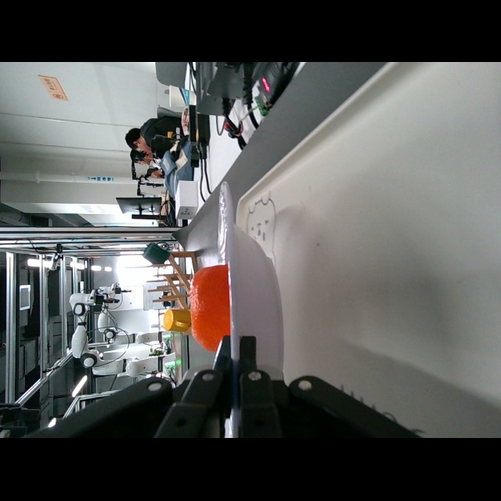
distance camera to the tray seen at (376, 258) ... 17.6 centimeters
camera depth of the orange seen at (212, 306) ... 20.4 centimeters
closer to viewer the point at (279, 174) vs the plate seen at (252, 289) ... the plate seen at (252, 289)
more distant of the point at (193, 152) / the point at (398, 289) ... the point at (193, 152)
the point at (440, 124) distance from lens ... 13.6 centimeters
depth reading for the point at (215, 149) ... 73.4 centimeters
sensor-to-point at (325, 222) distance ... 22.9 centimeters
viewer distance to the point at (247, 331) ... 16.3 centimeters
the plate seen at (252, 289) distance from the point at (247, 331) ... 2.4 centimeters
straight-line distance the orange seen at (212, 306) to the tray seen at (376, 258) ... 10.9 centimeters
